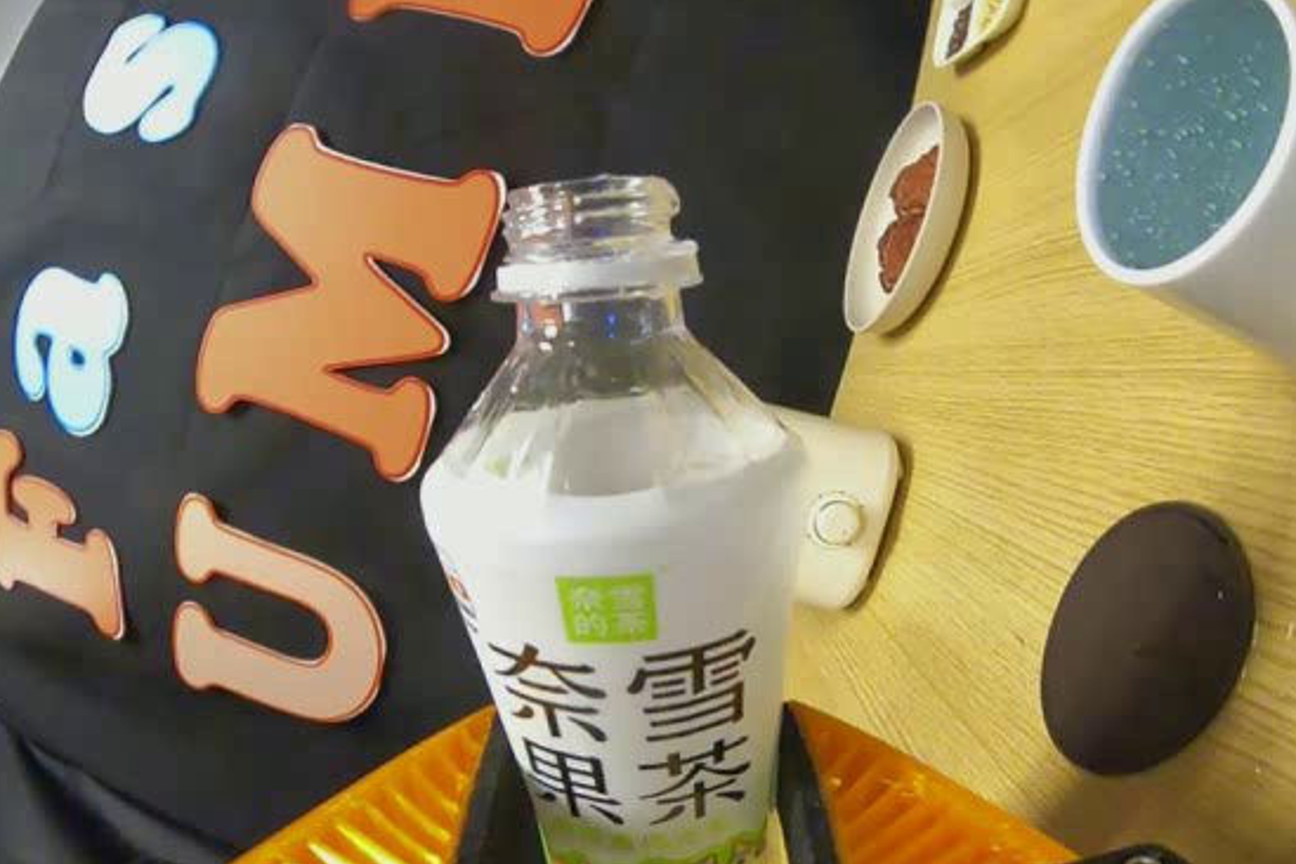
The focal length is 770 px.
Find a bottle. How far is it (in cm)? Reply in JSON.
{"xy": [614, 470], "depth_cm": 9.7}
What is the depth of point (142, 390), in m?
0.78
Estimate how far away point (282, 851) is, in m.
0.09
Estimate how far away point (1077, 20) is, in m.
0.38
